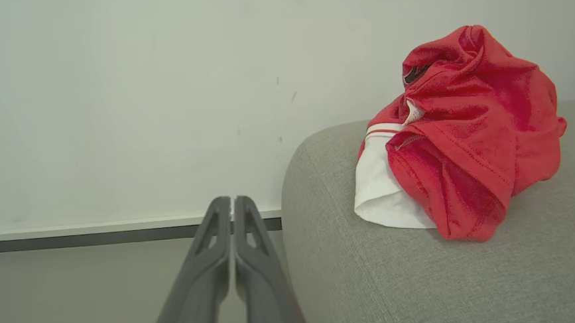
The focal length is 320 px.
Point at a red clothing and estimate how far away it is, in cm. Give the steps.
Position in the image: (475, 150)
Endpoints: (405, 190), (532, 63)
Apparent size = √((532 − 405)² + (190 − 63)²) = 180 px
Physical size ≈ 15.6 cm
Depth = focal length × physical size / apparent size = 320 × 15.6 / 180 = 27.7 cm
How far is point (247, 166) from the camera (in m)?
0.727
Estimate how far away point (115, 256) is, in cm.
80.8
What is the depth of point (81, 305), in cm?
68.9
